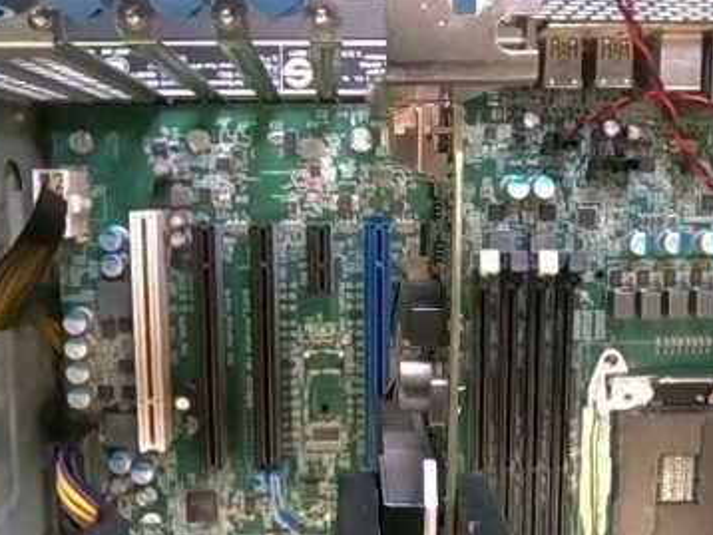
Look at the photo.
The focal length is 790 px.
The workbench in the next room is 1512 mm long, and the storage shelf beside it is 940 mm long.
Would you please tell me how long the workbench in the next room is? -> It is 1512 mm long.
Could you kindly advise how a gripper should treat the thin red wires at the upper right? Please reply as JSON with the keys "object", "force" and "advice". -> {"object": "thin red wires", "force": "gentle", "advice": "Move them aside softly without pulling, so they do not snag or come loose."}
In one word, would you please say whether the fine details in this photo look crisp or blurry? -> Blurry
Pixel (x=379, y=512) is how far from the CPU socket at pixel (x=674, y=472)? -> 0.204 m
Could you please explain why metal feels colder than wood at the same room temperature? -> Metal conducts heat away from your skin faster than wood does.
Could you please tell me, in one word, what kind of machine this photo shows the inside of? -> Computer
